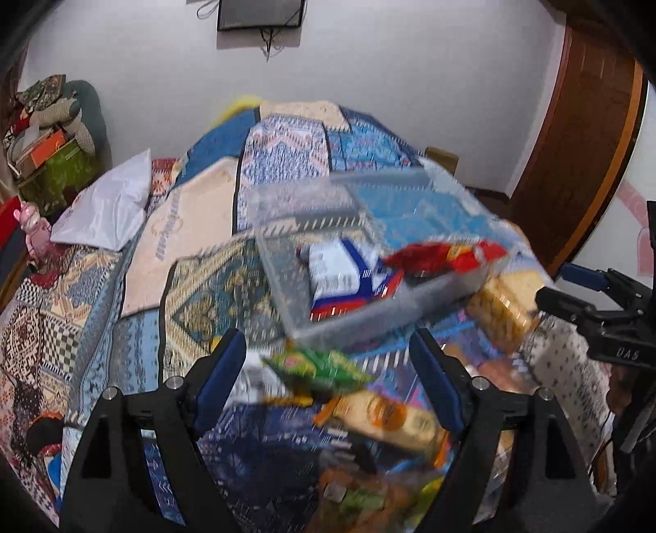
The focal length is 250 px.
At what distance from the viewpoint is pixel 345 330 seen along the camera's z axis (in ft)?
0.578

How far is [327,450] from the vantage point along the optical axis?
0.481ft

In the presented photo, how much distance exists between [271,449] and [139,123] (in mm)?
1588

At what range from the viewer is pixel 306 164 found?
1.465ft

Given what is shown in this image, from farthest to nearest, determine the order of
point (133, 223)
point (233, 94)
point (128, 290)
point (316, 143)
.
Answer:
point (233, 94) → point (133, 223) → point (316, 143) → point (128, 290)

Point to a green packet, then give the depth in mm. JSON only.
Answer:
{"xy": [324, 365], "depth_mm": 155}

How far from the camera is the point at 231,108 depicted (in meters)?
1.068

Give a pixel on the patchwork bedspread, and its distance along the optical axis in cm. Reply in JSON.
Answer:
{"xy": [286, 139], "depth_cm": 44.7}

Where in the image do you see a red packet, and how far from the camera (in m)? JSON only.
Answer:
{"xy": [447, 253], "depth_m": 0.200}

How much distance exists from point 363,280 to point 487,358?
0.157 m

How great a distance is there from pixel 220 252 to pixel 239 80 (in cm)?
119.4

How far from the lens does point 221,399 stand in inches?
2.89

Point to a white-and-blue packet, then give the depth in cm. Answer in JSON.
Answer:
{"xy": [340, 271], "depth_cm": 19.5}

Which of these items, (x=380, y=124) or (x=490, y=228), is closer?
(x=490, y=228)

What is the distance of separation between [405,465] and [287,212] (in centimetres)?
31.1

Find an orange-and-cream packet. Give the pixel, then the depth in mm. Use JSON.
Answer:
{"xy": [388, 410], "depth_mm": 154}

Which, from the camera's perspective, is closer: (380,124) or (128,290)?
(128,290)

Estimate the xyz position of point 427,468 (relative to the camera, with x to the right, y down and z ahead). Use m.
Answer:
(0.075, 0.154, 0.133)

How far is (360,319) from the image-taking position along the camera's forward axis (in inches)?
6.41

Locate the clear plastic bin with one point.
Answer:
[394, 309]

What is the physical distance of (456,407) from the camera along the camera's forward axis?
0.196 ft

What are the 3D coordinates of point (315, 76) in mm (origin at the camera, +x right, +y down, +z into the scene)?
(-68, -968, 1032)

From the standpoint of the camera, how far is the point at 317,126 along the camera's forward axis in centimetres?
48.4
